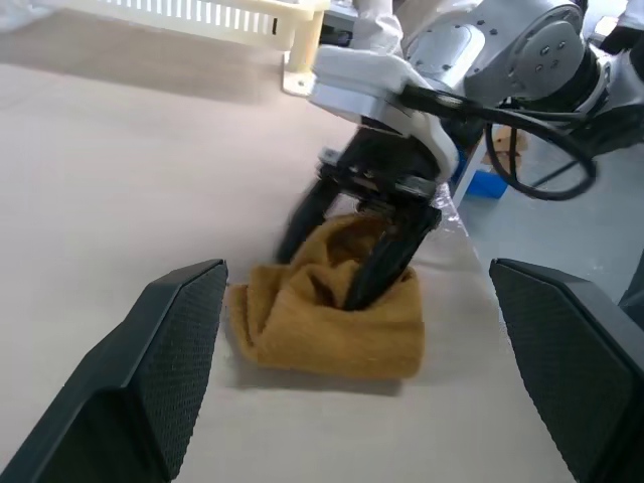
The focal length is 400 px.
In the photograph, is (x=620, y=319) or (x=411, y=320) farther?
(x=411, y=320)

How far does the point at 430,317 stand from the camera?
8.85 inches

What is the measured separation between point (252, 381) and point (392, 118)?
5.27 inches

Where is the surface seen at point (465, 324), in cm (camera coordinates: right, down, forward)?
(8.1, 4.6, 22.6)

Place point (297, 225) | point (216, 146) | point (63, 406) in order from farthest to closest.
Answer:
1. point (216, 146)
2. point (297, 225)
3. point (63, 406)

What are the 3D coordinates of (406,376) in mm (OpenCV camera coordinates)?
(39, 63, 186)

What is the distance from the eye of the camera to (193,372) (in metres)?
0.08

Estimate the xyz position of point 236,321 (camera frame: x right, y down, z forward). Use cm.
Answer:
(-4.1, 3.7, 19.0)

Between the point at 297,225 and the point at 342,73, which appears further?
the point at 297,225

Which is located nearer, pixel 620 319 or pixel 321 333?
pixel 620 319

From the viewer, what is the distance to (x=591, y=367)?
0.213ft

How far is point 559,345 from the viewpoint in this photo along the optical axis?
0.240ft

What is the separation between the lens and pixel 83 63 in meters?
0.39

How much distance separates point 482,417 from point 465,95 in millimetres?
186

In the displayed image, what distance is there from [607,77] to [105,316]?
1.154ft

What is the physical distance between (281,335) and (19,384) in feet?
0.33

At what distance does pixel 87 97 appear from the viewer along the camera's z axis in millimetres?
340

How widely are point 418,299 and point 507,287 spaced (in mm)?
111

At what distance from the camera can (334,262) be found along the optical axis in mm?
223

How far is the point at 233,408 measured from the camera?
0.529ft

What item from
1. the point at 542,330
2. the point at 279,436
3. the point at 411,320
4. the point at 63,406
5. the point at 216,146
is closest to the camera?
the point at 63,406

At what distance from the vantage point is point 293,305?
0.19m
